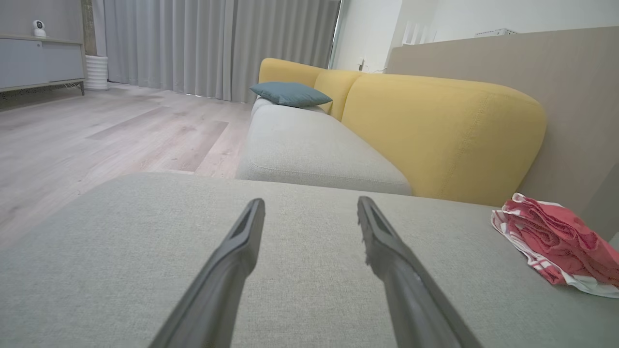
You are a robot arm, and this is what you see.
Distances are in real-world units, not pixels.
dist point <217, 265> to point <181, 41>? Answer in a sentence.
Between point <217, 265> and point <181, 41>, the distance is 4.04m.
dist point <232, 132> to point <84, 107>? Answer in a sentence.
Between point <232, 132> and point <84, 107>, the distance is 1.27m.
dist point <341, 73> to point <442, 74>? Answer in a sentence.
Between point <341, 73> and point <442, 74>, the distance is 0.95m.
Is point <181, 41> nearer to the camera than point <232, 132>, or the other way round? Answer in a sentence.
In this photo, of point <232, 132> and point <181, 41>, the one closer to the camera is point <232, 132>.
From the camera, how far is point <184, 121>? Answer in a sentence.
Measured from the camera, point <184, 121> is 2.10m away.
